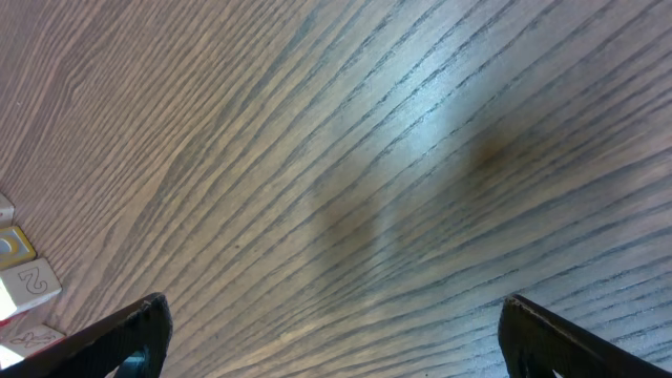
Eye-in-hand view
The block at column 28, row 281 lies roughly 275 mm from the fingertips.
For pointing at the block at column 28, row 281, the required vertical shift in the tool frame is down.
